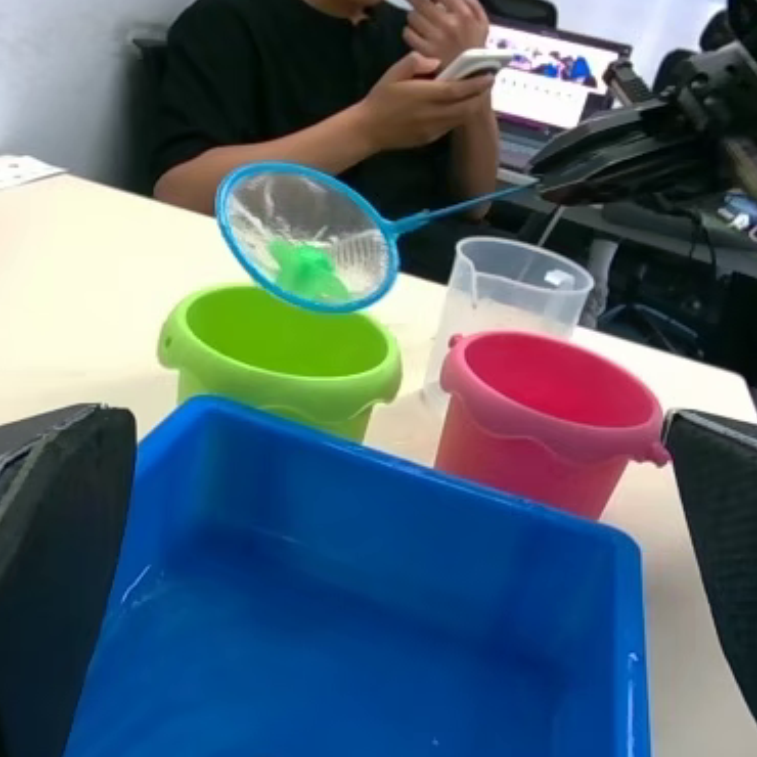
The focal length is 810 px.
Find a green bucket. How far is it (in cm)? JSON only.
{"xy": [332, 348], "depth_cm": 46.0}
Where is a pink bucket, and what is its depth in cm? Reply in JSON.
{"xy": [547, 424], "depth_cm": 37.6}
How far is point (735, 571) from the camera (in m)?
0.08
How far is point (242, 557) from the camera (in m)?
0.36
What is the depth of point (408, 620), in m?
0.34
